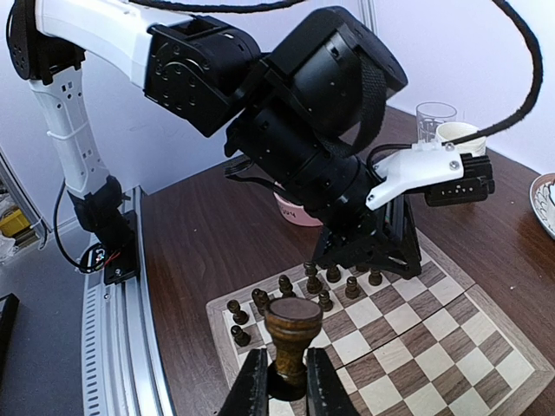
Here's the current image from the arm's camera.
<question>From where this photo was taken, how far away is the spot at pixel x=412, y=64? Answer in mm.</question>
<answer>659 millimeters</answer>
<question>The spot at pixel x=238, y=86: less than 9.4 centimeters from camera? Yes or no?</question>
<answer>No</answer>
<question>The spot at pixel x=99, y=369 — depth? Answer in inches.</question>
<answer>12 inches</answer>
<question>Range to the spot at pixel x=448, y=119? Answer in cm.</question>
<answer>47 centimeters</answer>
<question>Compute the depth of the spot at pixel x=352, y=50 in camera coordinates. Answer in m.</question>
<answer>0.14 meters</answer>
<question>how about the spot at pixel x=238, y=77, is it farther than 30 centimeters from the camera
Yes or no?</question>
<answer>No</answer>
